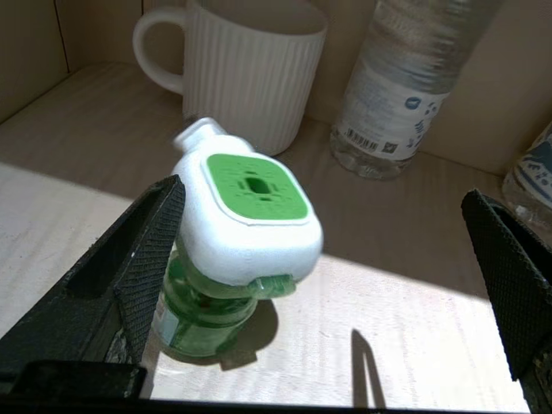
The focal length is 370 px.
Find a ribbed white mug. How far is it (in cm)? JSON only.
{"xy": [253, 38], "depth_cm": 23.1}
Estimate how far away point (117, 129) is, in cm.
28.5
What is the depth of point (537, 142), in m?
0.297
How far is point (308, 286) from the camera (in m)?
0.208
